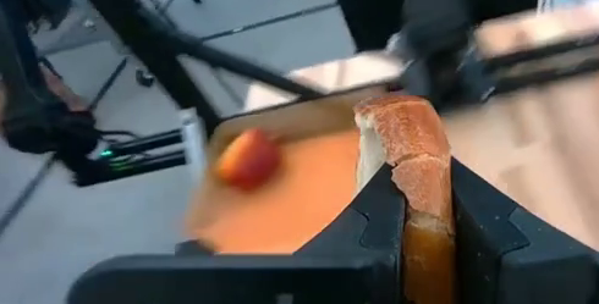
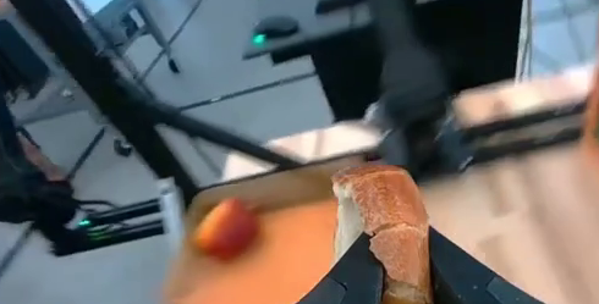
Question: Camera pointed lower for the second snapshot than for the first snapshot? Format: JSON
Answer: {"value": "no"}

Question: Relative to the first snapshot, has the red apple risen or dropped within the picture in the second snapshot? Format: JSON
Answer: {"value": "dropped"}

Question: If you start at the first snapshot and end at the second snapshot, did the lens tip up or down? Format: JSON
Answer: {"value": "up"}

